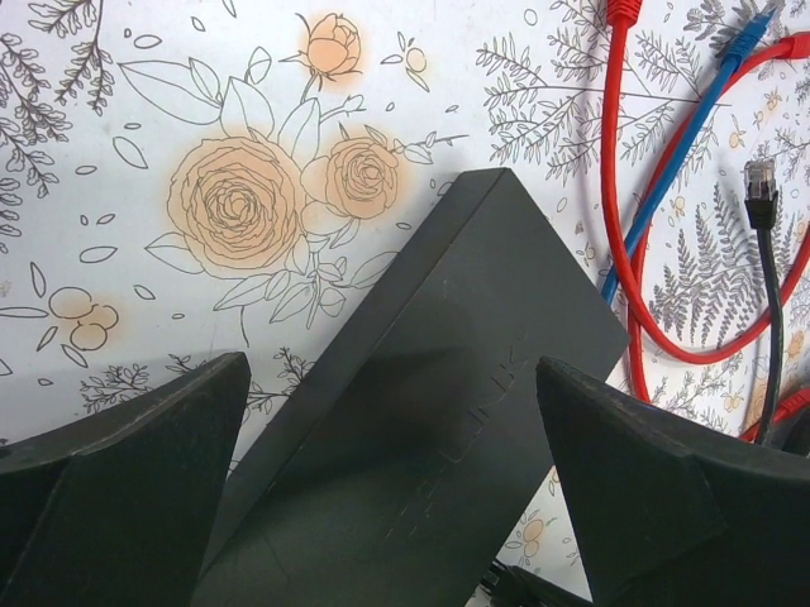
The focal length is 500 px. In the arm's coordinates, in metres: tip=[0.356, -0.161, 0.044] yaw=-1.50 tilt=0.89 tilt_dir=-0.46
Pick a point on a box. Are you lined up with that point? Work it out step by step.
Box: pixel (430, 430)
Where the gripper would land if lowered straight down: (390, 367)
Gap right in the picture ≈ 0.015 m
Gap up in the picture ≈ -0.023 m
Picture right, in the arm's axes = (cos(yaw), sin(yaw)) = (cos(-1.50), sin(-1.50)) = (0.071, -0.997)
Picture up, in the arm's axes = (-sin(yaw), cos(yaw)) = (0.997, 0.071)
Move = gap right · picture right + gap up · picture up = 0.015 · (0.071, -0.997) + (-0.023) · (0.997, 0.071) = (-0.022, -0.017) m
Target = tip + move = (0.356, -0.161) + (-0.022, -0.017) = (0.334, -0.178) m
Distance to move = √((-0.022)² + (-0.017)²) = 0.028 m
Lined up (within 0.02 m)? 0.028 ≥ 0.02, so no
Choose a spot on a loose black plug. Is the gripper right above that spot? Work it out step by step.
Loose black plug: pixel (760, 177)
Where the gripper would land if lowered straight down: (390, 367)
Gap right in the picture ≈ 0.239 m
Gap up in the picture ≈ 0.071 m
Picture right, in the arm's axes = (cos(yaw), sin(yaw)) = (cos(-1.50), sin(-1.50)) = (0.071, -0.997)
Picture up, in the arm's axes = (-sin(yaw), cos(yaw)) = (0.997, 0.071)
Move = gap right · picture right + gap up · picture up = 0.239 · (0.071, -0.997) + 0.071 · (0.997, 0.071) = (0.088, -0.233) m
Target = tip + move = (0.356, -0.161) + (0.088, -0.233) = (0.444, -0.394) m
Distance to move = √(0.088² + (-0.233)²) = 0.249 m
Lined up (within 0.02 m)? 0.249 ≥ 0.02, so no
